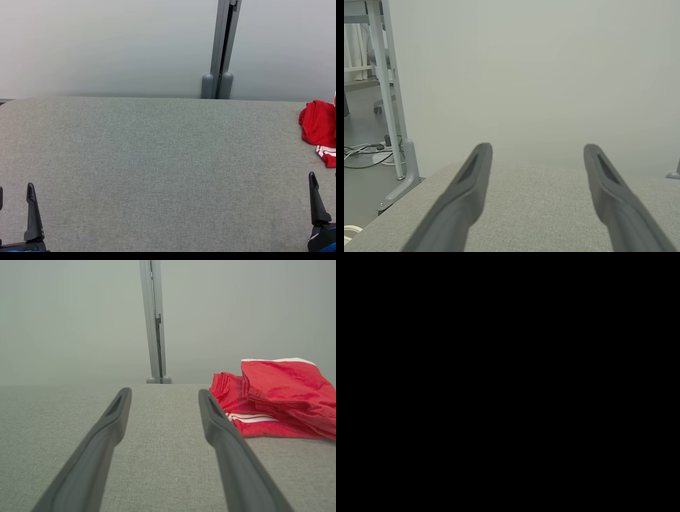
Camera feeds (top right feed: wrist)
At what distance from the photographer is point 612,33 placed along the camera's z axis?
2.110 feet

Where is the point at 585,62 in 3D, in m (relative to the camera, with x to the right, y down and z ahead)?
(0.216, -0.187, 0.690)

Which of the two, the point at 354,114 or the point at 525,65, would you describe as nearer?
the point at 525,65

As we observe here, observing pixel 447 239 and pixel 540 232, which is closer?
pixel 447 239

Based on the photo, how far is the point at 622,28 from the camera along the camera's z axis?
631 mm

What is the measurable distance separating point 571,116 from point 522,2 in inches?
14.47

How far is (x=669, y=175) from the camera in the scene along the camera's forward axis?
0.697 m

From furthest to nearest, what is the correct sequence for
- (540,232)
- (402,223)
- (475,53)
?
1. (475,53)
2. (402,223)
3. (540,232)

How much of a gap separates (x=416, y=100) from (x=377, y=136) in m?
0.940

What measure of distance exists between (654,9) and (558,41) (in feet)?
0.872

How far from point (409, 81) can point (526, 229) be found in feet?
2.514

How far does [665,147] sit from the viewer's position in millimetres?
681

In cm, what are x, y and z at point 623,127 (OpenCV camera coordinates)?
(34.7, 0.5, 70.7)

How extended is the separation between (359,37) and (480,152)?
3.844 metres

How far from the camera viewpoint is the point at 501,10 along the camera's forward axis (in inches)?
28.65

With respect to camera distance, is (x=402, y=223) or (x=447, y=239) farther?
(x=402, y=223)

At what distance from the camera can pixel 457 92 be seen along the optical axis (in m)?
0.863

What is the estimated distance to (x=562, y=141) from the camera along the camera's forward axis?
0.787 m

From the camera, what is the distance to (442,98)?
89.2 centimetres

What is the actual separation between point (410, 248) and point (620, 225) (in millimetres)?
57

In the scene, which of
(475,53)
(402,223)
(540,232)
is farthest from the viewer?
(475,53)

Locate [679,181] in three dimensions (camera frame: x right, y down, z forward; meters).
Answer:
(0.333, 0.111, 0.432)

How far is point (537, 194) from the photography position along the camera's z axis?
40.4 centimetres
